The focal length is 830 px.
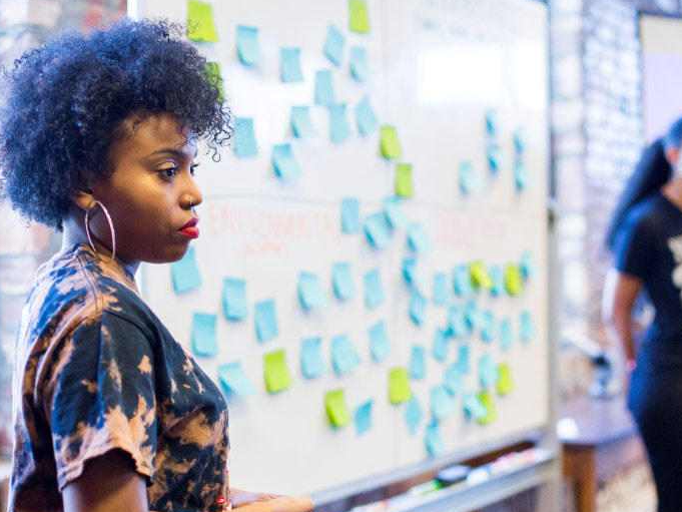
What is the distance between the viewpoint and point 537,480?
93.6 inches

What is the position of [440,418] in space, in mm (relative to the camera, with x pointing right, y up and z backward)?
(241, -394, -2012)

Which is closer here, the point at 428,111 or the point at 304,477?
the point at 304,477

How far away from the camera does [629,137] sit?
12.7 ft

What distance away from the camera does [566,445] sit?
2.55 meters

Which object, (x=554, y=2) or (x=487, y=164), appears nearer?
(x=487, y=164)

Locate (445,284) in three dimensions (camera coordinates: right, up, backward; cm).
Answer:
(26, -7, -205)

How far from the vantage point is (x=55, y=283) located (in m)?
0.83

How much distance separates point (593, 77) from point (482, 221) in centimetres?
174

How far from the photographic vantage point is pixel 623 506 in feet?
12.4

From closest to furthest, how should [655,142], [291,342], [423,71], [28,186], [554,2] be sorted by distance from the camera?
[28,186]
[291,342]
[423,71]
[655,142]
[554,2]

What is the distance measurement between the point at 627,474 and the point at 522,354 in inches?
74.2

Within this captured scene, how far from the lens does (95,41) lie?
3.03 ft

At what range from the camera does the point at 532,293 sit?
93.6 inches

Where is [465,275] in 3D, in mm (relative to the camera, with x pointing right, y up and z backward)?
(317, -49, -2117)

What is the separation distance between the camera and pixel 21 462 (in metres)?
0.84

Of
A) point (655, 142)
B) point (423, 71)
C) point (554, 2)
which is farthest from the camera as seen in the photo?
point (554, 2)

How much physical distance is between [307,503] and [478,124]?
4.57 ft

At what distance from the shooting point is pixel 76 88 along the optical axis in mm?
872

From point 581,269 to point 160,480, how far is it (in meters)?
2.97

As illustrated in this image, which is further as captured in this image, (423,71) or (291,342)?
(423,71)

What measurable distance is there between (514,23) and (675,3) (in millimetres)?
2420

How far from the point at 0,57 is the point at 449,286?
112cm
